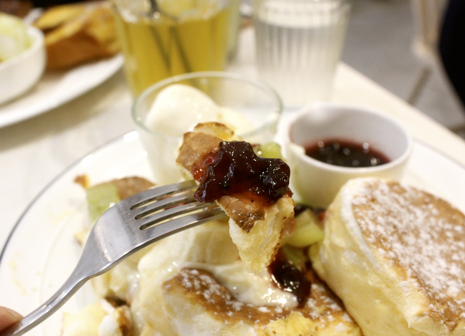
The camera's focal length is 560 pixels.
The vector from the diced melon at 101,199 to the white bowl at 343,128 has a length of 13.5 centimeters.
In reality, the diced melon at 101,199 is 1.9 centimeters wide.
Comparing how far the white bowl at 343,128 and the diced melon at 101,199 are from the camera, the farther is the white bowl.
